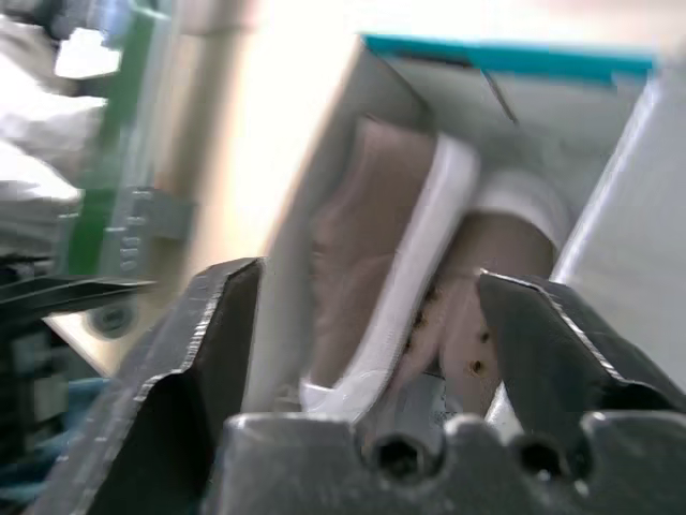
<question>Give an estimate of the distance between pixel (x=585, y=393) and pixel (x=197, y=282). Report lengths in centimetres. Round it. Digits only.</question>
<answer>7</answer>
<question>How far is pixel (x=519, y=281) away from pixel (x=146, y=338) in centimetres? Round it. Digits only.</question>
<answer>7</answer>
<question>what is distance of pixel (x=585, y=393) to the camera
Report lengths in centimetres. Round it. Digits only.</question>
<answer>6</answer>
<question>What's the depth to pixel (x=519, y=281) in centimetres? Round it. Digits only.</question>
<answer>8</answer>
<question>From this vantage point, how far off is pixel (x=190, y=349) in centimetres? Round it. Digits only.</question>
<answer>6</answer>
